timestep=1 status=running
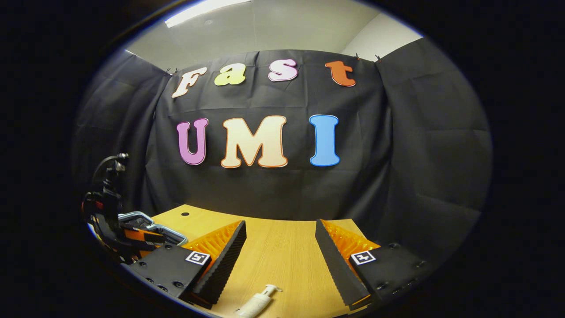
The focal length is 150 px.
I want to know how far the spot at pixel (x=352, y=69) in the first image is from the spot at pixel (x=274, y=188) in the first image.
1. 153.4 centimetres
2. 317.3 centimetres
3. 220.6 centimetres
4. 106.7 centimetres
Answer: 4. 106.7 centimetres
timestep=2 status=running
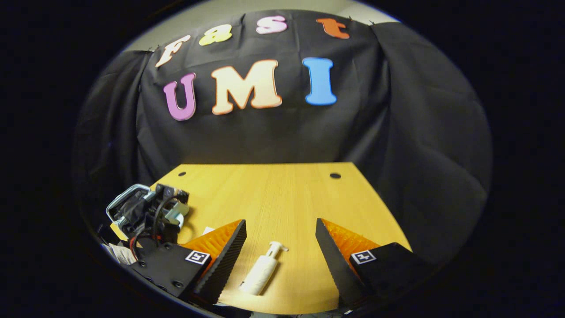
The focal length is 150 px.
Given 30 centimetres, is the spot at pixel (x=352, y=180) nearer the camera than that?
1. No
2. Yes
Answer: 1. No
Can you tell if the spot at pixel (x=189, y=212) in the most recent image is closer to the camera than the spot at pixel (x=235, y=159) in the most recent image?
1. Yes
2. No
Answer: 1. Yes
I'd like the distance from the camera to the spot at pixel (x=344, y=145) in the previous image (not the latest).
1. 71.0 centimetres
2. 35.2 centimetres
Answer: 1. 71.0 centimetres
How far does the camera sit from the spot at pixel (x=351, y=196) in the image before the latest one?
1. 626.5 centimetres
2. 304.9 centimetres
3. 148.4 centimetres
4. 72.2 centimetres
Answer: 4. 72.2 centimetres
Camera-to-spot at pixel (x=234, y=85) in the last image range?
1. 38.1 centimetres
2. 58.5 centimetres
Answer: 2. 58.5 centimetres
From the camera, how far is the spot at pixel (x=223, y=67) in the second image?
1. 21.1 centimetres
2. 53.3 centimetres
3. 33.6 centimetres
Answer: 2. 53.3 centimetres
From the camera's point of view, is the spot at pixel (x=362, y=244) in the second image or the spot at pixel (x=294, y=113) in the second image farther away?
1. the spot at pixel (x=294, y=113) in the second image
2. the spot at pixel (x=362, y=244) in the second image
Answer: 1. the spot at pixel (x=294, y=113) in the second image
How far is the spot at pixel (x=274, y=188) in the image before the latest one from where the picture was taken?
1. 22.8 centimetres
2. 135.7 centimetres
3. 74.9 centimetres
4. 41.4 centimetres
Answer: 3. 74.9 centimetres
